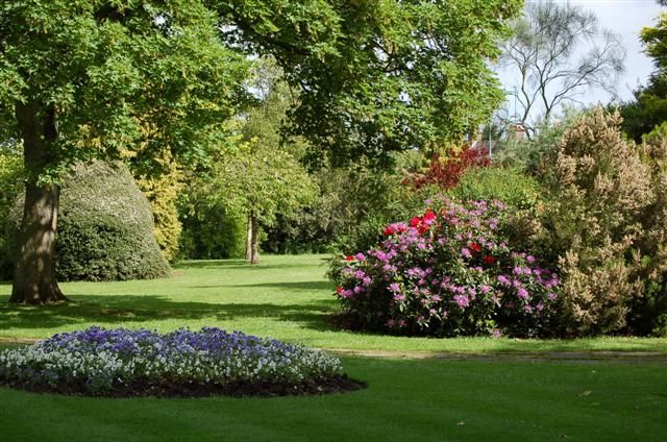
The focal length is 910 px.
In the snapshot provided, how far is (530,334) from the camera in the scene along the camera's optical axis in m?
16.1

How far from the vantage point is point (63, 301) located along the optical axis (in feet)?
65.8

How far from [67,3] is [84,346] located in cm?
740

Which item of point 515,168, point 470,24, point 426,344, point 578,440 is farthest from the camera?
point 515,168

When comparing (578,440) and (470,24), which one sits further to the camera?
(470,24)

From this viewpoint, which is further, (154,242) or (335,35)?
(154,242)

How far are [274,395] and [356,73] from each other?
33.3ft

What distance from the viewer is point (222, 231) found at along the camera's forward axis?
168 ft

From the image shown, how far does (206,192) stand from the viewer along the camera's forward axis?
3753 cm

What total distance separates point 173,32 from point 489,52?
255 inches

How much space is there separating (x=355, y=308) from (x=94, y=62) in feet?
20.8

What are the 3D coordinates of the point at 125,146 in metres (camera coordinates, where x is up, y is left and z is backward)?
(1.47, 4.09, -17.91)

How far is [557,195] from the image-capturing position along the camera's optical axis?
16344 mm

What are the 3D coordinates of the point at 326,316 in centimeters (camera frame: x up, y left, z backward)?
(-198, 14, -1891)

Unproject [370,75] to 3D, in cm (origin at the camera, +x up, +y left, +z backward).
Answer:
(293, -74, -1830)

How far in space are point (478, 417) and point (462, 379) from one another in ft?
8.20

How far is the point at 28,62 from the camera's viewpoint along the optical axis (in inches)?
589

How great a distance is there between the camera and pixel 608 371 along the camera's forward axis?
443 inches

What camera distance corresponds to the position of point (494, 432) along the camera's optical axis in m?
7.25

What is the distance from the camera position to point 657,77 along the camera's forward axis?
1506 inches

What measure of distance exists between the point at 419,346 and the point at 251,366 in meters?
5.67

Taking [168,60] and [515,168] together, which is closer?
[168,60]

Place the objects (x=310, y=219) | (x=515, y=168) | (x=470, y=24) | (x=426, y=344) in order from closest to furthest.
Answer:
1. (x=426, y=344)
2. (x=470, y=24)
3. (x=515, y=168)
4. (x=310, y=219)
